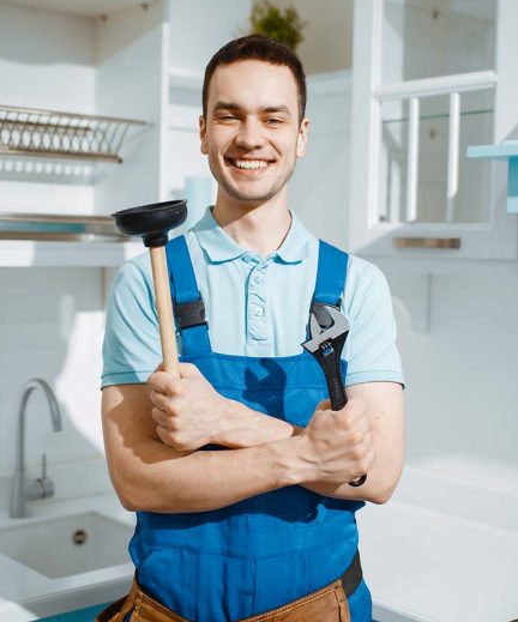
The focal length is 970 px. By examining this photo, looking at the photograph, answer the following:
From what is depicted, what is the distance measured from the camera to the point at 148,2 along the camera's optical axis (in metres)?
2.34

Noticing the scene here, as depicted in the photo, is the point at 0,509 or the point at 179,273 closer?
the point at 179,273

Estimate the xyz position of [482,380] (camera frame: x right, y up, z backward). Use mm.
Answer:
(559, -174, -2419)

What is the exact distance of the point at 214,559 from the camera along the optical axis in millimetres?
1411

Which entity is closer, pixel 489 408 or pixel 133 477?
pixel 133 477

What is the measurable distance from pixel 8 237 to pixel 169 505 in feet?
3.34

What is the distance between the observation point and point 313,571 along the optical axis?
56.7 inches

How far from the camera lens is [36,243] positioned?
2.17 m

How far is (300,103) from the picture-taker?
1.50 m

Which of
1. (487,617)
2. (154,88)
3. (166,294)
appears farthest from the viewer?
(154,88)

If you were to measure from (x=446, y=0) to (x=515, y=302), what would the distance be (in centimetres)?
73

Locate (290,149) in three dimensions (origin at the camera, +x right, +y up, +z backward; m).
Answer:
(0.05, 0.25, -1.46)

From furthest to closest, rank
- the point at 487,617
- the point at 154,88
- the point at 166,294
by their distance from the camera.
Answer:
1. the point at 154,88
2. the point at 487,617
3. the point at 166,294

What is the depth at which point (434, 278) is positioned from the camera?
8.22 feet

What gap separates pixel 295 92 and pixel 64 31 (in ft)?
4.07

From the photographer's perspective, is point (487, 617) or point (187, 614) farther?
point (487, 617)

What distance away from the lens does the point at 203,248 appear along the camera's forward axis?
150 centimetres

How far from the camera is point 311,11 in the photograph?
2.76m

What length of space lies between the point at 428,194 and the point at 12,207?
3.44ft

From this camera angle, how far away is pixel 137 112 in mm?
2398

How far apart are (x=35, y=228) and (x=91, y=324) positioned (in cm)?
52

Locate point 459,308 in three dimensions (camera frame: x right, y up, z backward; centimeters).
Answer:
(51, 1, -246)

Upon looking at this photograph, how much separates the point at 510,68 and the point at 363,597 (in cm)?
107
